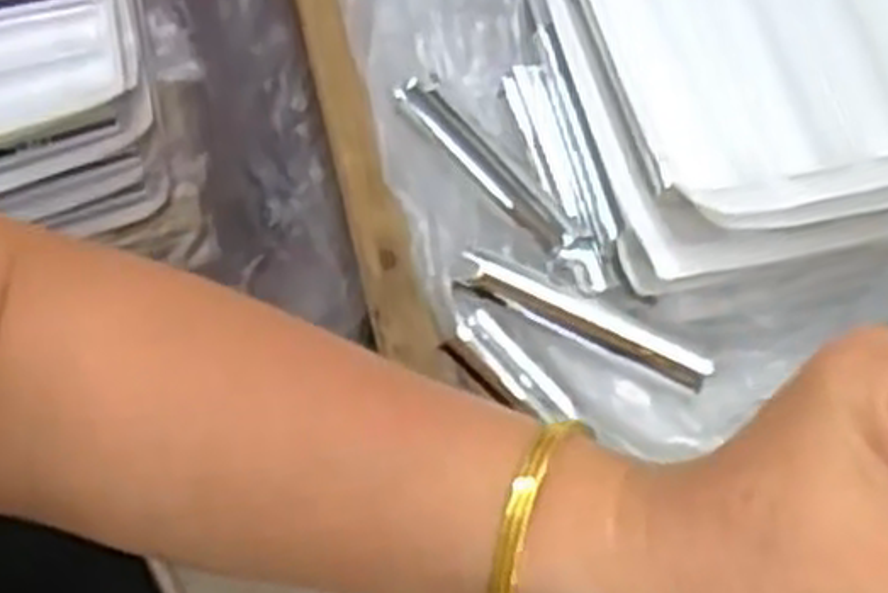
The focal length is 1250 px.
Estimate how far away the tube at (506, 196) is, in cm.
45.8
